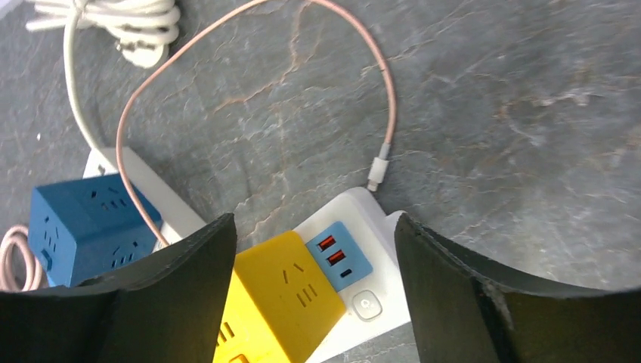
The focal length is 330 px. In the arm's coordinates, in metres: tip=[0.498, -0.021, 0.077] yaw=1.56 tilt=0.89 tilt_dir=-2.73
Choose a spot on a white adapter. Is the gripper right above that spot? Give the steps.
White adapter: pixel (373, 298)
Spot straight below the gripper: (347, 206)
Error right in the image ≈ 0.017 m
Error up in the image ≈ -0.050 m
Image right, in the arm's axes = (cos(yaw), sin(yaw)) = (cos(1.56), sin(1.56)) = (0.011, 1.000)
Image up, in the arm's axes = (-sin(yaw), cos(yaw)) = (-1.000, 0.011)
Move = error right * image right + error up * image up = 0.017 * (0.011, 1.000) + (-0.050) * (-1.000, 0.011) = (0.050, 0.016) m
Target = tip + move = (0.498, -0.021) + (0.050, 0.016) = (0.548, -0.005) m
Length of the move = sqrt(0.050^2 + 0.016^2) = 0.052 m
Lined up (within 0.02 m)? 0.052 >= 0.02, so no
